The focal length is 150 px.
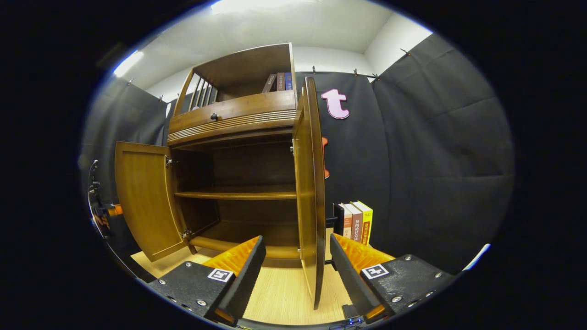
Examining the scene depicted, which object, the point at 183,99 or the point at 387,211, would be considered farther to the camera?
the point at 387,211

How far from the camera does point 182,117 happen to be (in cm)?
47.1

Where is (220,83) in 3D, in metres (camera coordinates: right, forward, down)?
(-0.543, 0.792, -0.702)

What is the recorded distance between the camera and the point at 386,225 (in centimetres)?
91.0

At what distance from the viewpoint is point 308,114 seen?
160 millimetres

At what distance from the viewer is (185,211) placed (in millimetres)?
550

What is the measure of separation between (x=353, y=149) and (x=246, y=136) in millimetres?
758

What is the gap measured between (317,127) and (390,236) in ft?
3.91

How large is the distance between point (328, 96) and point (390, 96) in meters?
0.51

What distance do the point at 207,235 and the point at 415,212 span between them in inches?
49.84

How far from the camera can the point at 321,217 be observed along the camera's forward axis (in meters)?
0.15

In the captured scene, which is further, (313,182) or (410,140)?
(410,140)

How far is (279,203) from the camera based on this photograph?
85.5 cm

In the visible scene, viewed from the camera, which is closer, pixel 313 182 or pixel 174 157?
pixel 313 182

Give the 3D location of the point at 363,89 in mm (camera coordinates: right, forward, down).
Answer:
(582, 974, -761)

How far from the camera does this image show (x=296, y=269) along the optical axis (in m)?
0.50

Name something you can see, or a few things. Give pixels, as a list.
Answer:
- wooden floor (279, 293)

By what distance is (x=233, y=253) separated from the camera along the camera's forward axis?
0.339 ft
